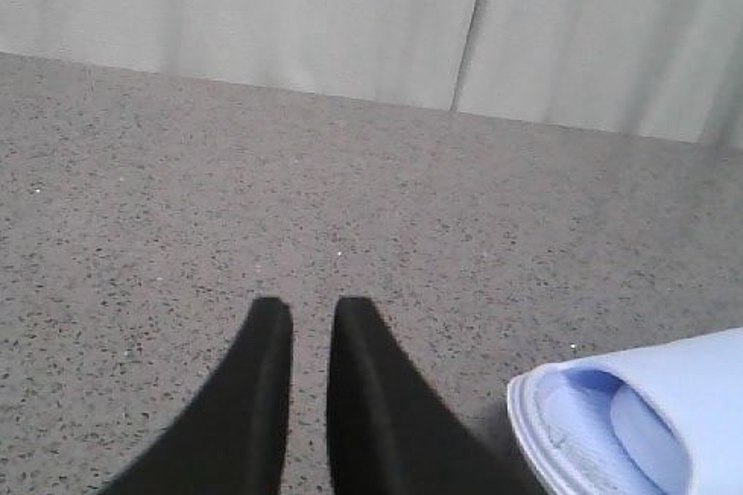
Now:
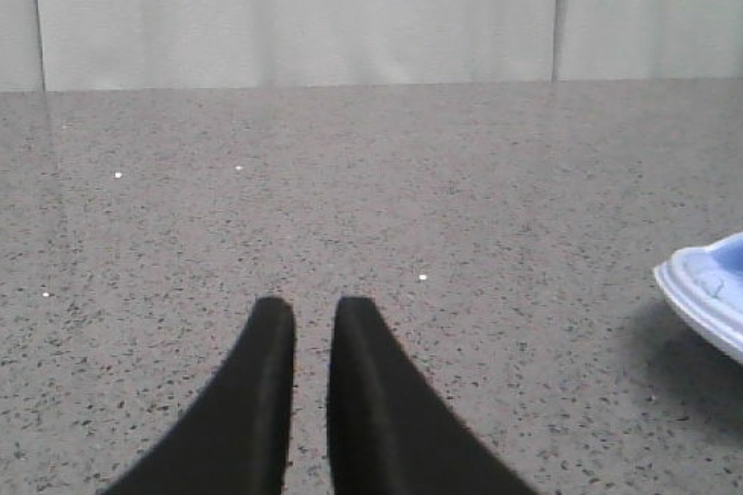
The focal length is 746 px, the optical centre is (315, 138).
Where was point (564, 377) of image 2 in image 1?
hidden
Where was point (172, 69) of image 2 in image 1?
[67, 39]
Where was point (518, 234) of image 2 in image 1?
[390, 301]
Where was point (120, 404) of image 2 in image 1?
out of view
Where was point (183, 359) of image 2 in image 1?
[22, 431]
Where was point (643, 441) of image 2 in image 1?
out of view
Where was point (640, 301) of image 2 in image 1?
[489, 398]
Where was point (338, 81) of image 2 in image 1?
[241, 77]
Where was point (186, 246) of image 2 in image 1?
[48, 278]
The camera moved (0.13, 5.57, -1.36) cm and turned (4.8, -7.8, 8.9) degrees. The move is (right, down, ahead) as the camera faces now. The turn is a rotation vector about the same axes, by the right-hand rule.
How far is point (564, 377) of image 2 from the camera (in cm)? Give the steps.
Same point in image 1: hidden, so can't triangulate
Depth by eye ≈ 27.4 cm
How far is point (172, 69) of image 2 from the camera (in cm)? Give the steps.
Same point in image 1: (67, 39)
Lens distortion: small
Corrected for the turn = (67, 39) rotated by (-4.8, 7.8, -8.9) degrees = (169, 134)
Disparity in y = 134 - 69 = 65 px
Pixels from centre = 134 - 138 = -4 px
Depth = (focal length * move down - pixels from centre * move ahead) / disparity = (746 * 5.57 - (-4) * (-1.36)) / 65 = (4155.22 - 5.44) / 65 = 4149.78 / 65 = 63.8 cm
